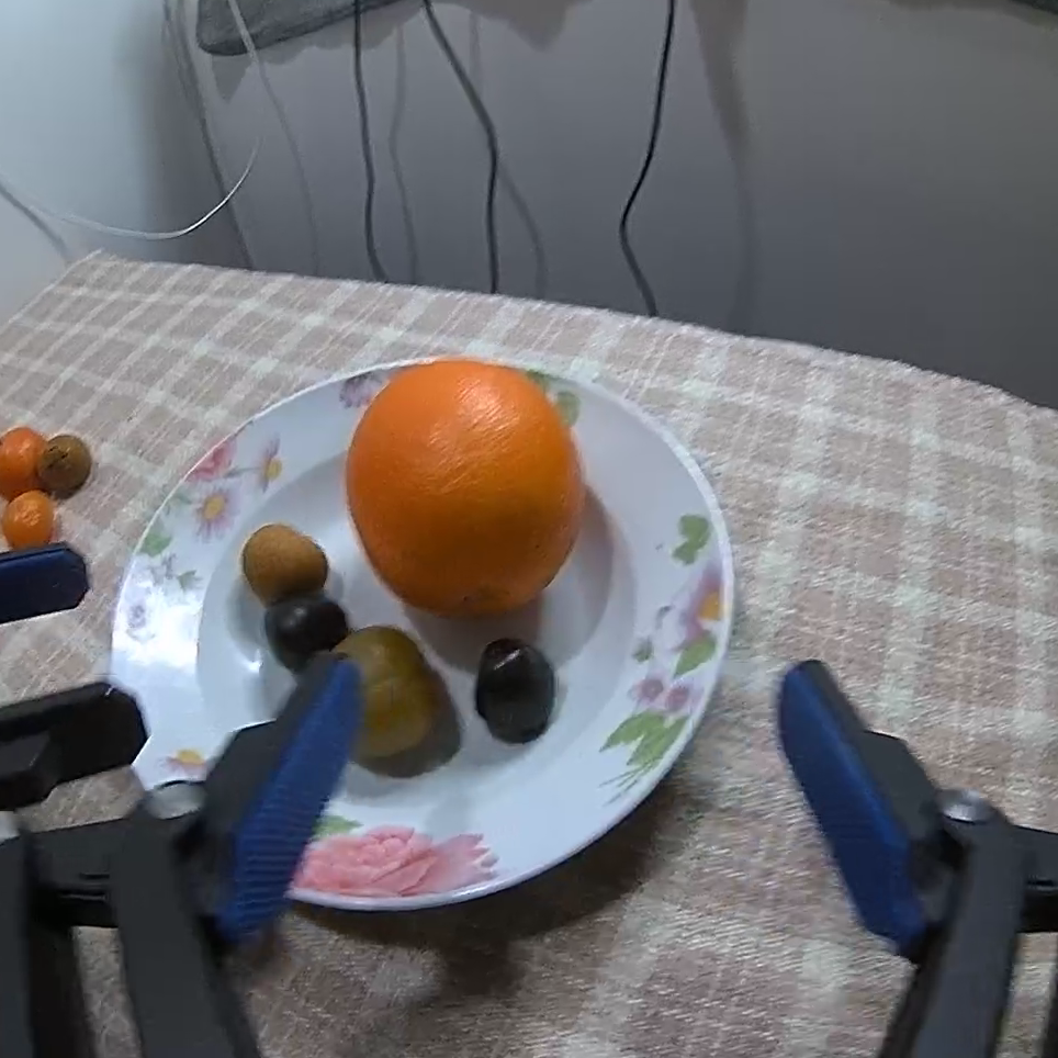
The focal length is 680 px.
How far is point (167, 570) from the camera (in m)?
0.185
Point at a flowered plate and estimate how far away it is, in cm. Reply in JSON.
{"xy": [633, 621], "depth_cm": 17.5}
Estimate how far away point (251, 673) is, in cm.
18.2
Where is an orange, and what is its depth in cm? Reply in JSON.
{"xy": [462, 473], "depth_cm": 15.4}
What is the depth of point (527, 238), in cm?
50.0
